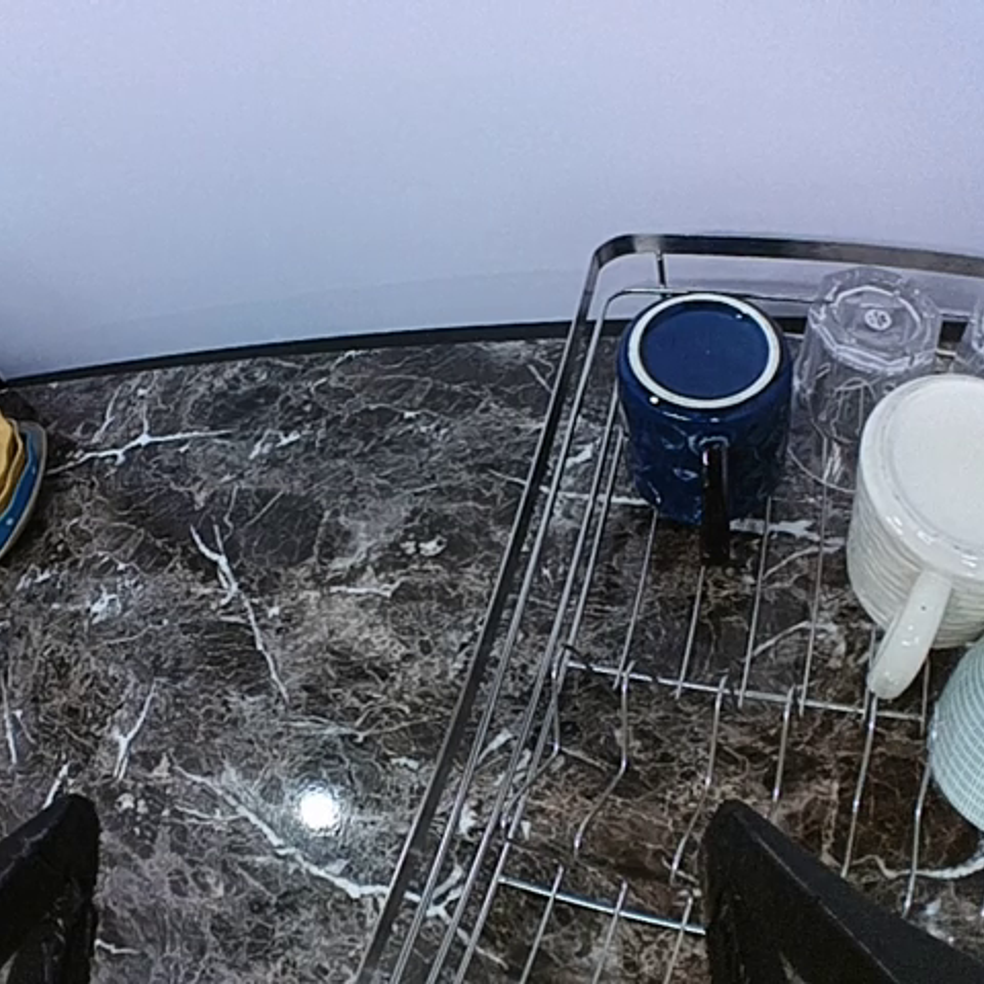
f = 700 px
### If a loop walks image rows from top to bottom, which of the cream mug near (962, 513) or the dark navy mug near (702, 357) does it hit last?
the cream mug

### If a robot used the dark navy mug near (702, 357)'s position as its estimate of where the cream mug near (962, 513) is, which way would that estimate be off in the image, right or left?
left

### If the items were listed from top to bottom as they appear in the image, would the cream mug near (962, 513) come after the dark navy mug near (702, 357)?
yes

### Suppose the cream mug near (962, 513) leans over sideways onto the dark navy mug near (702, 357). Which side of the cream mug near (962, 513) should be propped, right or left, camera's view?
left

